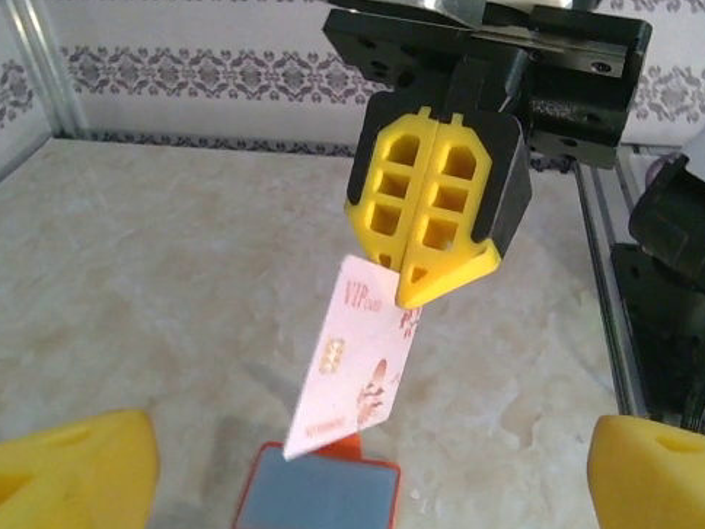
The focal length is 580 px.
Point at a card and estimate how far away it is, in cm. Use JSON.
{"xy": [366, 337], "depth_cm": 17.3}
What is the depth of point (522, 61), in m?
0.169
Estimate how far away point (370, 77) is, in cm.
21.6
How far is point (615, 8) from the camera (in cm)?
63.6
